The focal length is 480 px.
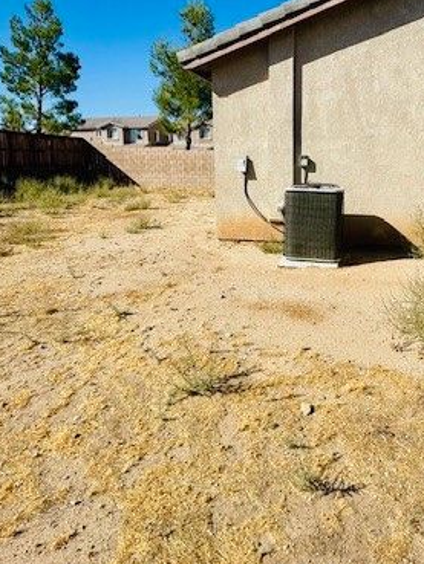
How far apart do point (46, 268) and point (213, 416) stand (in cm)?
478

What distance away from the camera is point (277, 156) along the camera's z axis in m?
7.88

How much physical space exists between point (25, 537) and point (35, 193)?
48.7ft

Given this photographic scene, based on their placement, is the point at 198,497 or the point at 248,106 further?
the point at 248,106

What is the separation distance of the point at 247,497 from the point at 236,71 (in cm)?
716

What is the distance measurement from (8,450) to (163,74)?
99.7 ft

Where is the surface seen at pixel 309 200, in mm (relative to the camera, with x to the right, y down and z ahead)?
(1449, -1203, 6850)

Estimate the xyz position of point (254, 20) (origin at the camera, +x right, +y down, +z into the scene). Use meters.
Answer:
(0.68, -4.27, 7.28)

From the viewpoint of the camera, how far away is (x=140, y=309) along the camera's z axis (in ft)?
17.9

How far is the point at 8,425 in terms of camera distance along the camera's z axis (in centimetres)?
346

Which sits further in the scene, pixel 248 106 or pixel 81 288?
pixel 248 106

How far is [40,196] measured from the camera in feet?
51.1

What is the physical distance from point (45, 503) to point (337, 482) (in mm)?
1523

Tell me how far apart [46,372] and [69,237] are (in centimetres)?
599

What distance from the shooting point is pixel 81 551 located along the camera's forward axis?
95.1 inches

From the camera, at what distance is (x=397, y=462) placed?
9.17 feet

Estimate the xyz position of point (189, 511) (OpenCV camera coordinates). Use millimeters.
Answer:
(-99, 1125, 2582)

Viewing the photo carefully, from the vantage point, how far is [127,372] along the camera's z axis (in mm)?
4061

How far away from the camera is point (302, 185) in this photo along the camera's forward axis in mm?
7731

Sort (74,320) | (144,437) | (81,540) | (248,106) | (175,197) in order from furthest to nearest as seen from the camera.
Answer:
(175,197) > (248,106) > (74,320) > (144,437) > (81,540)

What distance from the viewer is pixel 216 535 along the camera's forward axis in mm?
2421

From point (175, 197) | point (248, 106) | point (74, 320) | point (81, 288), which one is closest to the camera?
point (74, 320)

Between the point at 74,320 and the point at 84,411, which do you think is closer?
the point at 84,411
